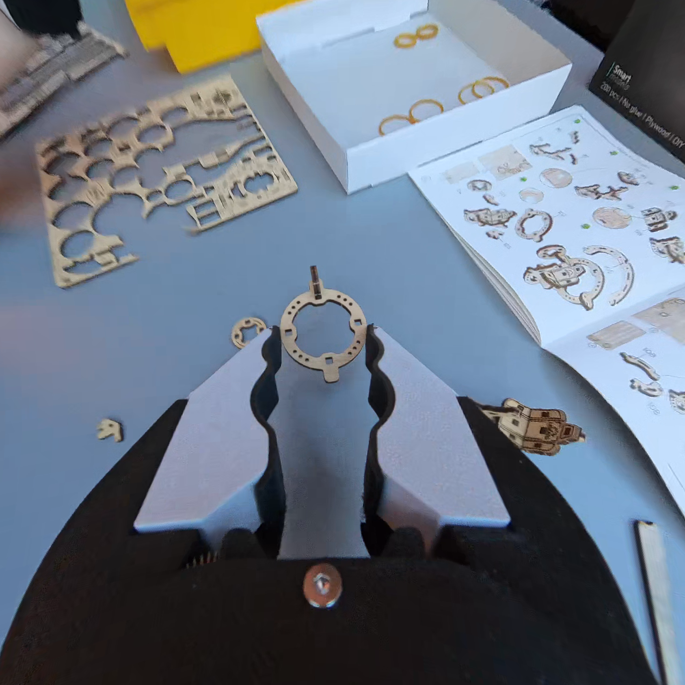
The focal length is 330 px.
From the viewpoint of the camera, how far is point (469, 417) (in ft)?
0.287

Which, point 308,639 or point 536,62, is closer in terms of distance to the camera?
point 308,639

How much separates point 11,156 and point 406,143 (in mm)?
340

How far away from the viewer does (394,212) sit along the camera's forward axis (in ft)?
0.768

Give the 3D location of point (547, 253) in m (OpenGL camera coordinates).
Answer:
(0.120, 0.051, -0.201)

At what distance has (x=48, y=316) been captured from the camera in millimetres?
212

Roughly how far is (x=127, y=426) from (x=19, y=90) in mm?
384

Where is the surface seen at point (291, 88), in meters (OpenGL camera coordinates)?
(-0.040, 0.194, -0.259)

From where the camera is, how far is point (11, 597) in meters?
0.146

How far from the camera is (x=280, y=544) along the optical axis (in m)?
0.151

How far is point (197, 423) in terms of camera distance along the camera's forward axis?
0.082m

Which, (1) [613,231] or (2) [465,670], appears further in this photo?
(1) [613,231]

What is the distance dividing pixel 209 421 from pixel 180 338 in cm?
13.8

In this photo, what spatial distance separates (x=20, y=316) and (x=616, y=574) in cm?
36.4

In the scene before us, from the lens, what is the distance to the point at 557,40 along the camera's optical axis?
30.4 centimetres

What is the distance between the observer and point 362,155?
0.719ft

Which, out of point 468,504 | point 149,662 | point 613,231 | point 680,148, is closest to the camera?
point 149,662

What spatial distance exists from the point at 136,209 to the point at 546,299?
0.947 ft

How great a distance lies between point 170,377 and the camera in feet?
0.624

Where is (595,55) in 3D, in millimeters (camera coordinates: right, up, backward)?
(208, 236, -293)

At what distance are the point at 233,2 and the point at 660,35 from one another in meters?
0.314

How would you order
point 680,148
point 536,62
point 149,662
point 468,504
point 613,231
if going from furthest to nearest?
1. point 536,62
2. point 680,148
3. point 613,231
4. point 468,504
5. point 149,662

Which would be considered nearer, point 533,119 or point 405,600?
point 405,600
